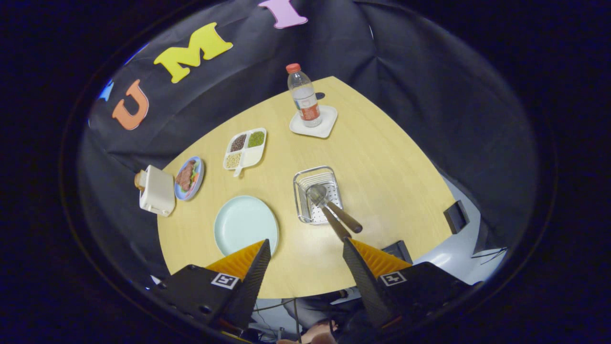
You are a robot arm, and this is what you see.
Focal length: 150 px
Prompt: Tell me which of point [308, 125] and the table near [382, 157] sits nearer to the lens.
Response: The table near [382, 157], by the look of it.

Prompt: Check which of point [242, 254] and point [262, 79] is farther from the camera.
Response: Point [262, 79] is the more distant one.

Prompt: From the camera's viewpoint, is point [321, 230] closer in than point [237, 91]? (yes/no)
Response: Yes

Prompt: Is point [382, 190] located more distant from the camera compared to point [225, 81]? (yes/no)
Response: No

